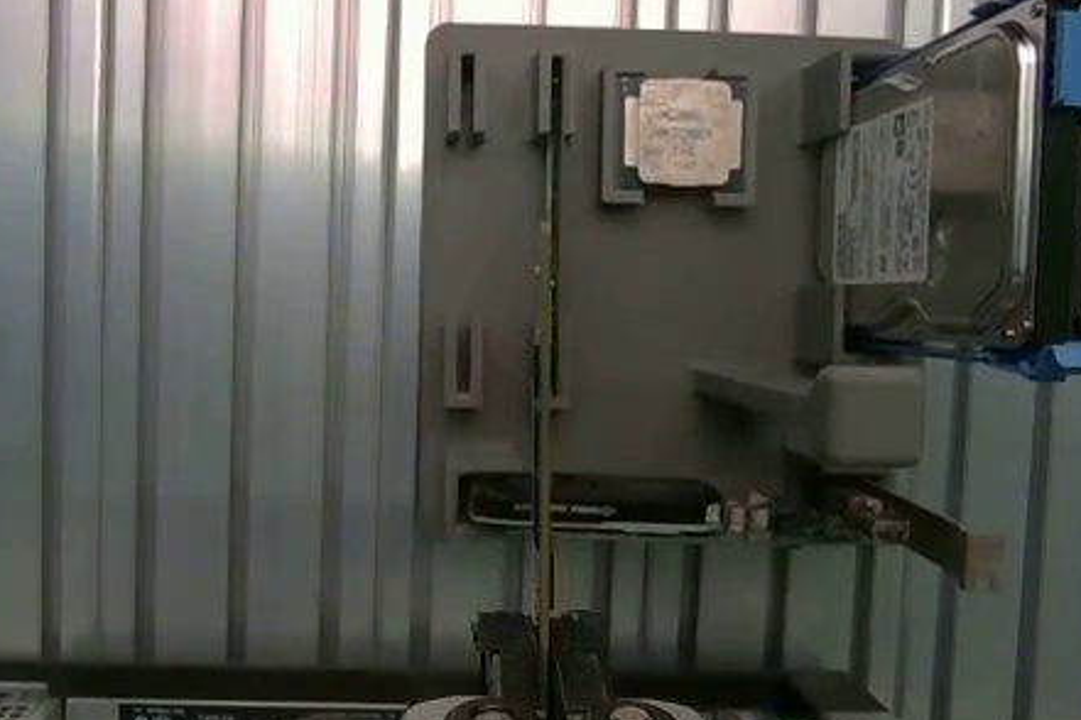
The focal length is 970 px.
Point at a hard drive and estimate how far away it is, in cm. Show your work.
Pixel: (959, 243)
Edges: (962, 30), (962, 348)
Size in pixels = 348 - 30 = 318 px
Actual size ≈ 10.1 cm
Depth = focal length × actual size / size in pixels = 970 × 10.1 / 318 = 30.8 cm
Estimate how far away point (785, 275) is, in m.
0.41
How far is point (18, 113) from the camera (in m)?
0.40
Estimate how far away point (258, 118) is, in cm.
40.8
